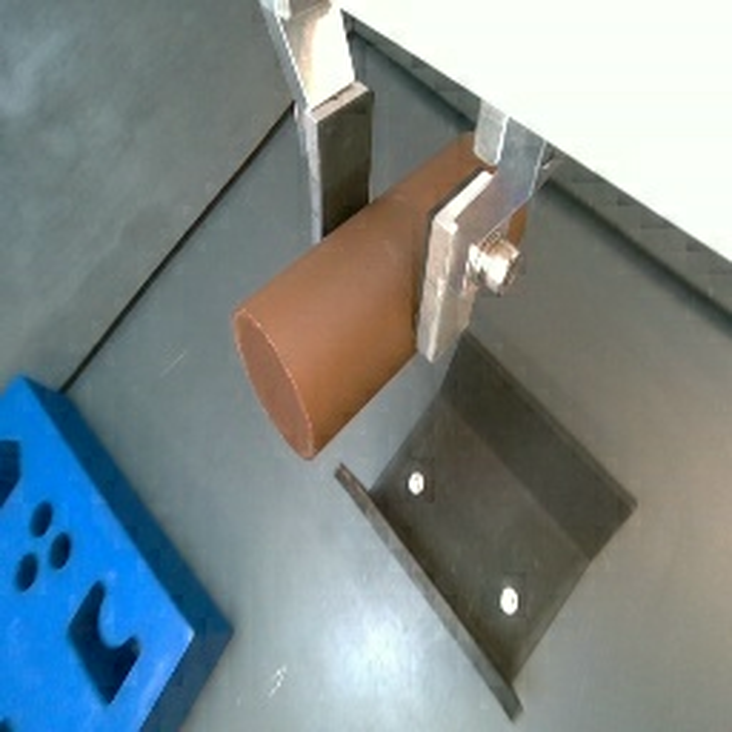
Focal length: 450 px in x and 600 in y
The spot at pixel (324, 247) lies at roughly 13.8 cm from the camera.
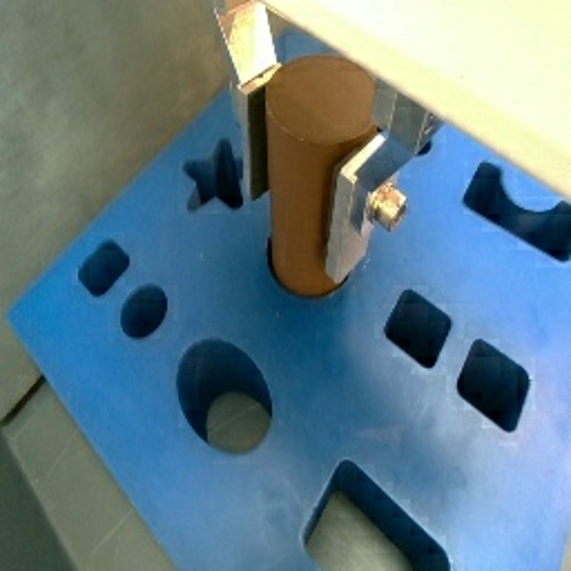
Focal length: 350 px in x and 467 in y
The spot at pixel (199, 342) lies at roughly 15.6 cm from the camera.
